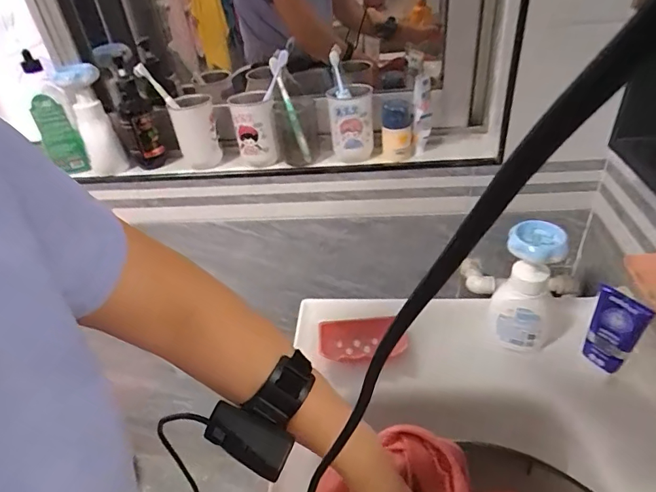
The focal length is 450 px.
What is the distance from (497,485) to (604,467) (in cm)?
16.9

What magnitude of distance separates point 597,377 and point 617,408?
4.2 centimetres

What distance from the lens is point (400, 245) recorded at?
2.890 feet

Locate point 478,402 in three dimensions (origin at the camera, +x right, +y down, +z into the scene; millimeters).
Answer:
(208, 215, 614)

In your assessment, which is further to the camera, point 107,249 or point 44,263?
point 107,249

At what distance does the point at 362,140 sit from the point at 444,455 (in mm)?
511

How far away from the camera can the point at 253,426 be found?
0.352 metres

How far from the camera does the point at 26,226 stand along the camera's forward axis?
0.242 meters

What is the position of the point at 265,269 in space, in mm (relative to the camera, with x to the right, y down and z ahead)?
(-133, 49, 949)

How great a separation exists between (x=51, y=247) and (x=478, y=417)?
21.92 inches

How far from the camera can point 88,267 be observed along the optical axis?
28.1cm

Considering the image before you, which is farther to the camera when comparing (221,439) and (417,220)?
(417,220)

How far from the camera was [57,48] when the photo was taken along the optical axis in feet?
2.547

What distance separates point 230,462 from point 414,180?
110.9cm

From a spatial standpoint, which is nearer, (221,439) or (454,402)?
(221,439)

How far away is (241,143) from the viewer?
79.6 cm

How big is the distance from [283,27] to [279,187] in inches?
31.40

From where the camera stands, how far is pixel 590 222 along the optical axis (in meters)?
0.833

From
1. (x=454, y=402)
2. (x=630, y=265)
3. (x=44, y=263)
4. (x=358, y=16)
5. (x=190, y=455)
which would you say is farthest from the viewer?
(x=358, y=16)

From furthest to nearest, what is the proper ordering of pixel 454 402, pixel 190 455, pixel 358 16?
1. pixel 358 16
2. pixel 190 455
3. pixel 454 402

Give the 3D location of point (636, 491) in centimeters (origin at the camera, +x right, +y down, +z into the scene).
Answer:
(36.0, 28.6, 51.9)

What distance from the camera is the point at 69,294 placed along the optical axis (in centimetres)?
26.7

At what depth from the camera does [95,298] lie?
11.31 inches
